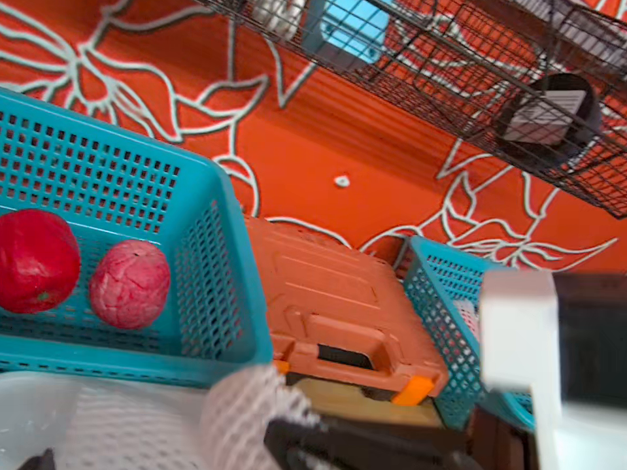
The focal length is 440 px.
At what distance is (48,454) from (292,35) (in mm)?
272

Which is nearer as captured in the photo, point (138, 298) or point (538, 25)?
point (138, 298)

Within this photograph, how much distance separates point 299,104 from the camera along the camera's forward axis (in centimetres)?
48.1

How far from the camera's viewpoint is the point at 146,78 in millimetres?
417

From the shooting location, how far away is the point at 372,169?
0.56 meters

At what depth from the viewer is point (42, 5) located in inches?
13.87

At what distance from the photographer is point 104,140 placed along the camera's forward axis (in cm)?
40.0

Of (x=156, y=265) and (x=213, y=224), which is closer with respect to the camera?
(x=156, y=265)

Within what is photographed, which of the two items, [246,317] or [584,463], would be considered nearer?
[584,463]

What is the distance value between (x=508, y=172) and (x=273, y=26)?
1.423 feet

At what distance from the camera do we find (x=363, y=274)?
574mm

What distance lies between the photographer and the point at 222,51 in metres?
0.42

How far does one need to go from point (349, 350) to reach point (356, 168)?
0.20 meters

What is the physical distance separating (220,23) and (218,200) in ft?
0.52

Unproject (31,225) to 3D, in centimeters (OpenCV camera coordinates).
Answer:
(-21.9, -0.7, 31.3)

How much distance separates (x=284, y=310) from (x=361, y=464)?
0.882 feet

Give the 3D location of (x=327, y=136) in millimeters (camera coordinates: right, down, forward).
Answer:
(13, -107, 514)

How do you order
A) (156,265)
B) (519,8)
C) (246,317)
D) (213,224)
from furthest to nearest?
1. (519,8)
2. (213,224)
3. (156,265)
4. (246,317)

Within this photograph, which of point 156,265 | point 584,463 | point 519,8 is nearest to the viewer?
point 584,463

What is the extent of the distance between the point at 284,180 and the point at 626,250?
59.2 centimetres

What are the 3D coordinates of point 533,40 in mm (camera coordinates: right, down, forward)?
(229, -195, 503)

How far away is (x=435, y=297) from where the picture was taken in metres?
0.56

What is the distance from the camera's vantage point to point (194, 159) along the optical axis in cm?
45.0
